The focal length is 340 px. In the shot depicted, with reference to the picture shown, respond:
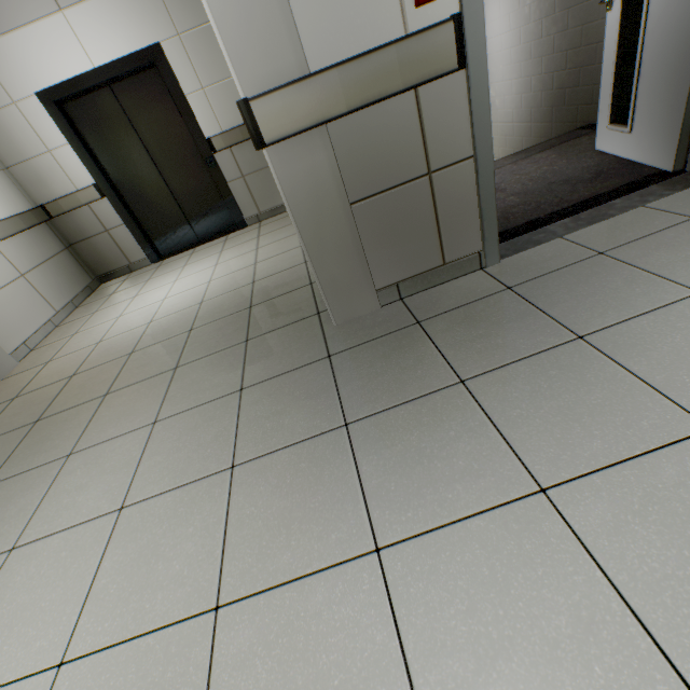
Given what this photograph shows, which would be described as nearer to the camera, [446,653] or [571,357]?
[446,653]

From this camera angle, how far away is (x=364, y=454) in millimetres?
1267

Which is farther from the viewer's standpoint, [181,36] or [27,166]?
[27,166]

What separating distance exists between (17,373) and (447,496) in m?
3.92

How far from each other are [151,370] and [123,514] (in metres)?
1.16

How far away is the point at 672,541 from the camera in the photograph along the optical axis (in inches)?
31.7

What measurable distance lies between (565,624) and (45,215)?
6.09m

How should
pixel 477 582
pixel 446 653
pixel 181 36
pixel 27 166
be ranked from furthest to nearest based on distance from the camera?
pixel 27 166, pixel 181 36, pixel 477 582, pixel 446 653

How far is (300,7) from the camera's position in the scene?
1310 mm

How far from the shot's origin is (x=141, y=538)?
1.29m

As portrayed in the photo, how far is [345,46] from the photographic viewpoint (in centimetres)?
140

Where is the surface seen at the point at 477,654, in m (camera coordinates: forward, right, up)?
(0.76, 0.29, -0.68)

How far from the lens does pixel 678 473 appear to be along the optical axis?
35.8 inches

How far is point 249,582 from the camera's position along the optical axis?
3.40ft

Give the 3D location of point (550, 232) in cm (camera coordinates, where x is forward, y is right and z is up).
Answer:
(212, 126, 69)

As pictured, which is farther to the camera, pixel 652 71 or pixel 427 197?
pixel 652 71

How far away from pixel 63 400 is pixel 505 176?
13.2 ft

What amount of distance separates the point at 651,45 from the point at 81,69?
17.2ft

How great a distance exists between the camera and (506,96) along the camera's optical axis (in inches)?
187

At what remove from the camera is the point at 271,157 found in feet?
5.02

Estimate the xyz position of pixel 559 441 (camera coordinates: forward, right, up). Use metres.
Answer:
(1.08, 0.67, -0.30)

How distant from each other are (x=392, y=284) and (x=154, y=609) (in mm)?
1729

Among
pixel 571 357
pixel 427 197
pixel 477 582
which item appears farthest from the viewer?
pixel 427 197
